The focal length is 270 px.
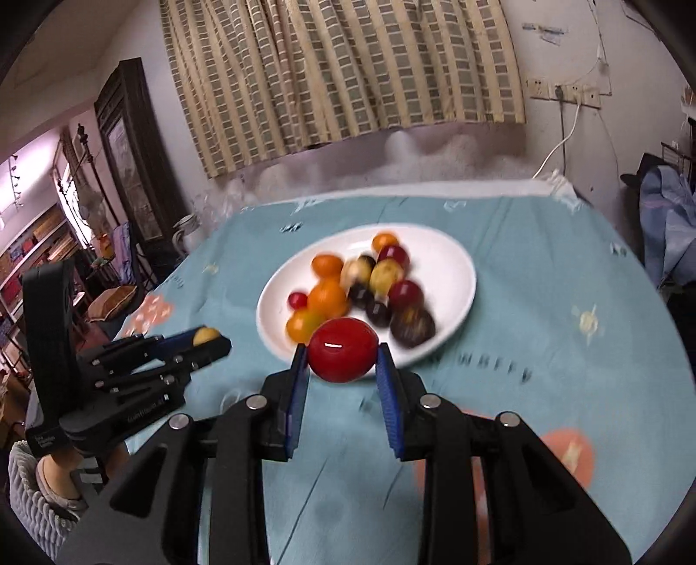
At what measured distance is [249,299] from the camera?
0.39 m

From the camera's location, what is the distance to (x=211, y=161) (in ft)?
3.75

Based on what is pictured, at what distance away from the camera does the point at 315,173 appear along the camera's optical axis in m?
1.12

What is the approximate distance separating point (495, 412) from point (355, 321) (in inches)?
5.93

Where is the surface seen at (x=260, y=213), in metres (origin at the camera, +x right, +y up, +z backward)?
(-0.233, 0.196, -0.696)

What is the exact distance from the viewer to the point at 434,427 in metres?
0.06

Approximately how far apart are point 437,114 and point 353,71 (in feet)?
1.07

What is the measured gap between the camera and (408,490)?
14.5 centimetres

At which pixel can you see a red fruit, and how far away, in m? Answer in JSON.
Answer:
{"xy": [341, 355], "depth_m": 0.109}

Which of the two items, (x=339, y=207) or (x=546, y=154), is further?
(x=546, y=154)

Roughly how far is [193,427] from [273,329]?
23.6 cm

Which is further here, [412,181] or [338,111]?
[412,181]

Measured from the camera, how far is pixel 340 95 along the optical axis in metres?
0.75

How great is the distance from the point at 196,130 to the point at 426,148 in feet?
3.61

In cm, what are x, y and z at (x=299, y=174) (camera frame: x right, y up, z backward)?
(-21.1, 50.4, -114.9)

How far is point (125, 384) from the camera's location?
109 millimetres

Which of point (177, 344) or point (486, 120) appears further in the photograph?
point (486, 120)

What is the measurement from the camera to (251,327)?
33.5 cm

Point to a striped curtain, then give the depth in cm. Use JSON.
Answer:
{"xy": [339, 65], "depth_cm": 68.1}
